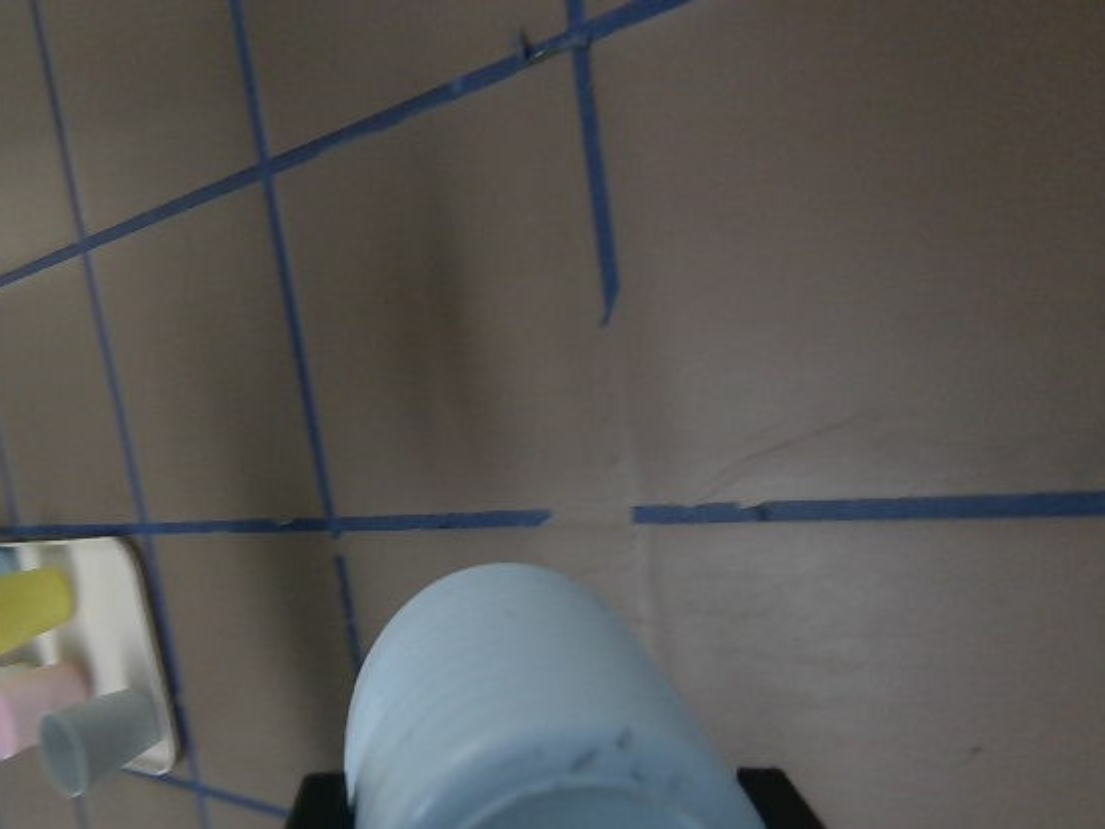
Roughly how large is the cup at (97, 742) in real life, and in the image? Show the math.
Real size ≈ 10.1 cm
Edges: (45, 762), (156, 721)
Size in pixels = √((156 - 45)² + (762 - 721)²) = 118 px
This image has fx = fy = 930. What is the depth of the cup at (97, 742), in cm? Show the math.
Distance = focal length × real size / size in pixels = 930 × 10.1 / 118 = 79.6 cm
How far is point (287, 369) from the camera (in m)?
0.640
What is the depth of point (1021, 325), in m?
0.366
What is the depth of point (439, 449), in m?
0.569
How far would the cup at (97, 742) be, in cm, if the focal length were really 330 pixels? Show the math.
Distance = focal length × real size / size in pixels = 330 × 10.1 / 118 = 28.2 cm
